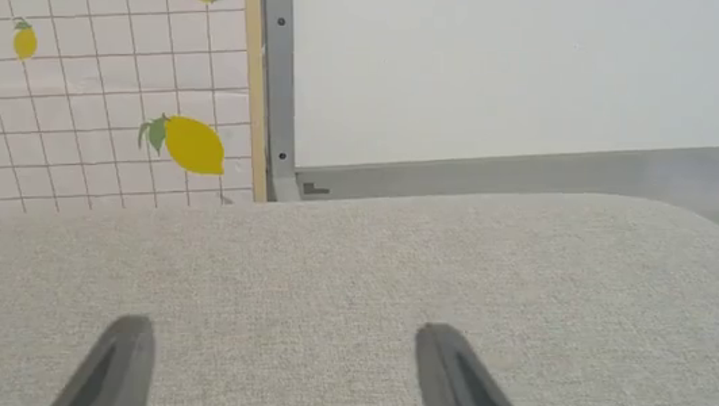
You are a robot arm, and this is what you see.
Distance of pixel (519, 238) from the lens? Answer in a sentence.
It's about 0.437 m away.
Distance of pixel (60, 165) from the lens? Answer in a sentence.
It's about 0.917 m away.
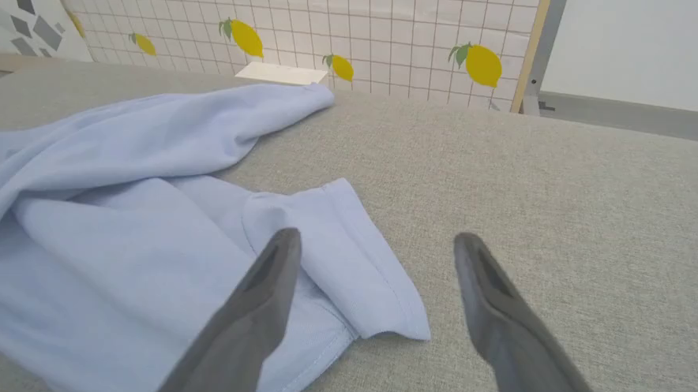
Distance of pixel (587, 53) from the lens? Answer in a sentence.
It's about 0.934 m away.
Distance of pixel (99, 290) from the lens? Answer in a sentence.
It's about 0.203 m away.
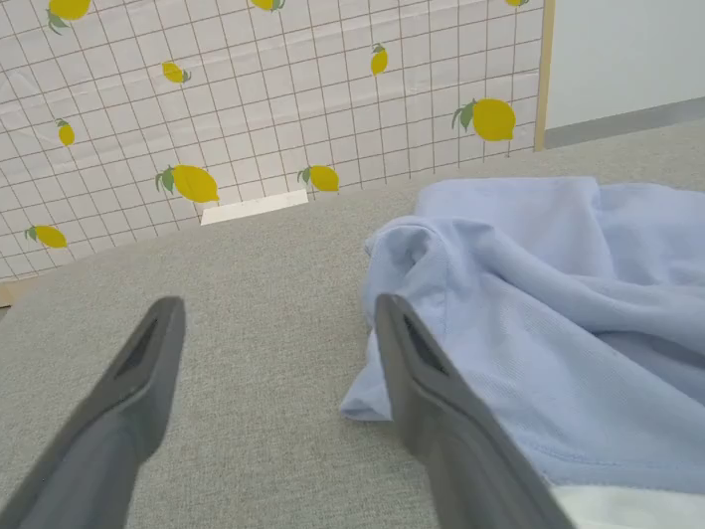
Distance of pixel (295, 324) from the lens? Answer in a sentence.
It's about 0.310 m away.
Distance of pixel (181, 484) from the lens? Answer in a sentence.
It's about 0.228 m away.
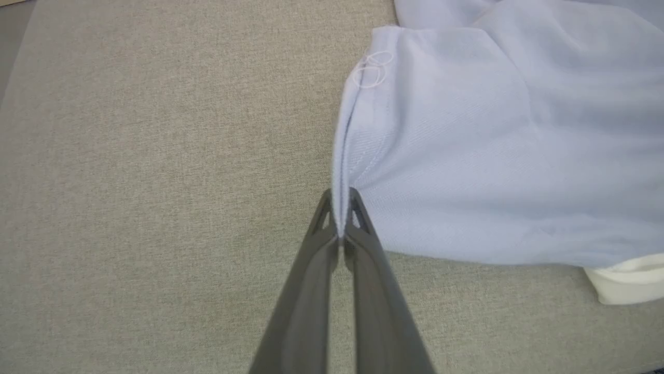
Distance of pixel (60, 155) from the lens? Answer in a sentence.
It's about 0.194 m away.
Distance of pixel (168, 32) from the lens? Answer in a sentence.
It's about 0.208 m away.
